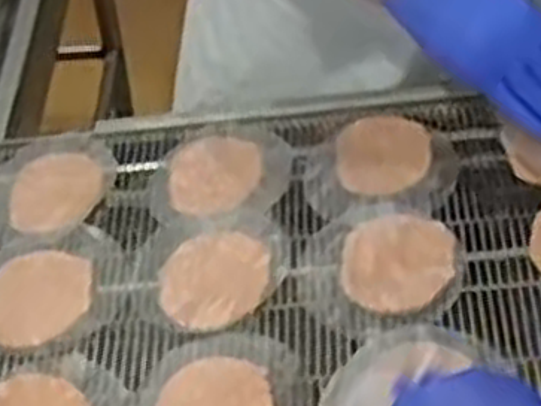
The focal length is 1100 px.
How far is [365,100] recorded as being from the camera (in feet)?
3.147

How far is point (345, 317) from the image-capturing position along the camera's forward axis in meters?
0.794

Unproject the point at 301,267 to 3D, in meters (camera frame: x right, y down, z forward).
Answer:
(0.024, 0.049, 0.832)

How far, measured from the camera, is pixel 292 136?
0.936 meters

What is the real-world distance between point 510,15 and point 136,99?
1.754m

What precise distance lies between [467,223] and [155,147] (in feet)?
0.933

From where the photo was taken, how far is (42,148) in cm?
97.1

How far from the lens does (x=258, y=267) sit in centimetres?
83.4

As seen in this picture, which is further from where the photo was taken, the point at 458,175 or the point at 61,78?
the point at 61,78

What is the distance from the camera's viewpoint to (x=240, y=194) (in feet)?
2.946

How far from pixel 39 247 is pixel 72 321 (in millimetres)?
80

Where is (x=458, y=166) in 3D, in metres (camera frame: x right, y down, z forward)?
(0.152, -0.030, 0.890)

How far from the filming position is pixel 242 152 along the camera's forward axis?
920 millimetres

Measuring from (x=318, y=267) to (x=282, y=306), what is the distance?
0.042 m

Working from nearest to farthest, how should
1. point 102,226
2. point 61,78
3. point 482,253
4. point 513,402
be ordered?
point 513,402 → point 482,253 → point 102,226 → point 61,78

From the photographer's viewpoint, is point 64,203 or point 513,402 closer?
point 513,402

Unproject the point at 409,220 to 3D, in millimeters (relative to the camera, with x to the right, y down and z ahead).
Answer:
(105, 13, 832)

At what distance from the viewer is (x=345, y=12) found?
3.290 ft

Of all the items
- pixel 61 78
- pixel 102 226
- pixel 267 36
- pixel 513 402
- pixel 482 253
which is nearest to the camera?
pixel 513 402

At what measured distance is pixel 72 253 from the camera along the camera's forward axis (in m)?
0.860

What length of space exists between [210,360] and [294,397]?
6.7 cm

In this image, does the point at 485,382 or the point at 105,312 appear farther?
the point at 105,312

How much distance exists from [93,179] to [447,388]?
39.5cm
